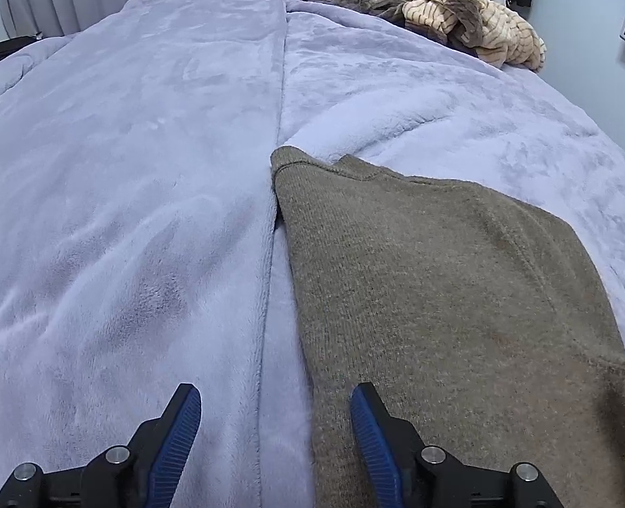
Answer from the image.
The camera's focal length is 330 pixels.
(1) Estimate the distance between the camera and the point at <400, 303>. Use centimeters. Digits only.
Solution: 14.8
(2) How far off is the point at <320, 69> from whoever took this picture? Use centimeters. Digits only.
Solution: 40.1
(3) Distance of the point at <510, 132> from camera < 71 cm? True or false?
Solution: True
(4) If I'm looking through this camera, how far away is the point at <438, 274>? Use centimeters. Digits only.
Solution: 16.8
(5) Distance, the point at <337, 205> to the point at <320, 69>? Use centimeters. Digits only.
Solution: 30.1
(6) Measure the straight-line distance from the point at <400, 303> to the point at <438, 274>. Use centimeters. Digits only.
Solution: 3.6
